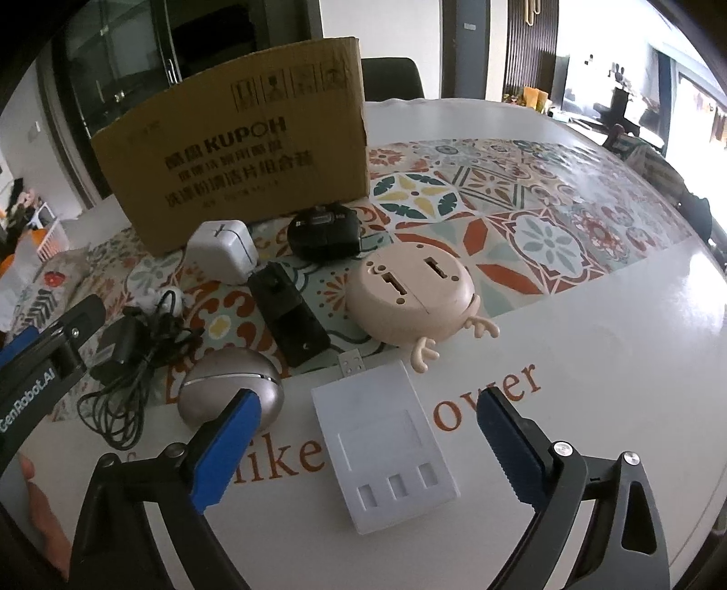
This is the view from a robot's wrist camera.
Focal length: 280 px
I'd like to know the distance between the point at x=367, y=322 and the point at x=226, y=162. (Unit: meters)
About 0.178 m.

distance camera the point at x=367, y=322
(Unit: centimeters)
About 13.9 cm.

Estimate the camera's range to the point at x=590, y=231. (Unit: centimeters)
About 21.6 cm.

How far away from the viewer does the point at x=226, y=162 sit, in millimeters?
About 184 mm.

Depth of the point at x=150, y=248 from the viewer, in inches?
About 8.5 in.

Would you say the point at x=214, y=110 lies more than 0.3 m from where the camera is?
No.

